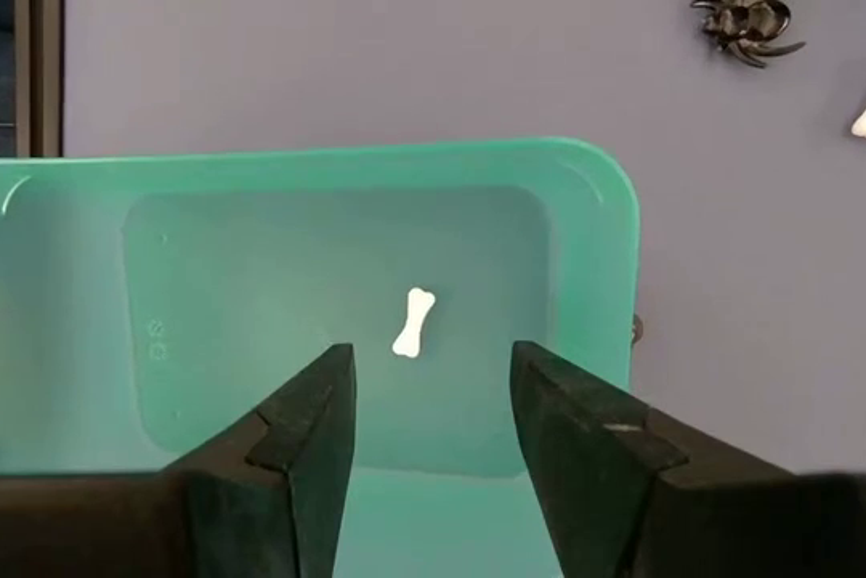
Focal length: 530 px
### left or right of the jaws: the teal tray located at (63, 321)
Looks like left.

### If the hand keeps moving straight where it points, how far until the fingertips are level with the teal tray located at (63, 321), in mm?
Looks like 91mm.

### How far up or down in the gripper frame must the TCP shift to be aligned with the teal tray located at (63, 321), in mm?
Move 28mm down.

